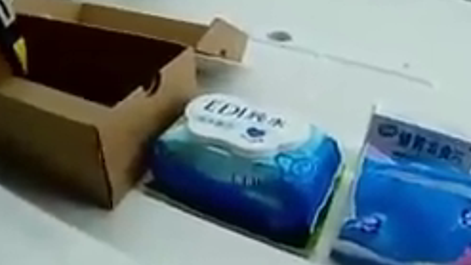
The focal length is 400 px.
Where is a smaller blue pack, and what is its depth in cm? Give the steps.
Position in the image: (250, 166)
Edge pixels: (165, 133), (328, 197)
Size in pixels = sqrt((328 - 165)**2 + (197 - 133)**2) = 175 px
Physical size ~ 14.2 cm
Depth = focal length * physical size / size in pixels = 400 * 14.2 / 175 = 32.5 cm
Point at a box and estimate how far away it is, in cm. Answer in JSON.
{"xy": [111, 79], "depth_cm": 46.4}
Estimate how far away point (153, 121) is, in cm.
36.0
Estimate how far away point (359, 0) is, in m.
0.82
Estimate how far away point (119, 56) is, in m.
0.45
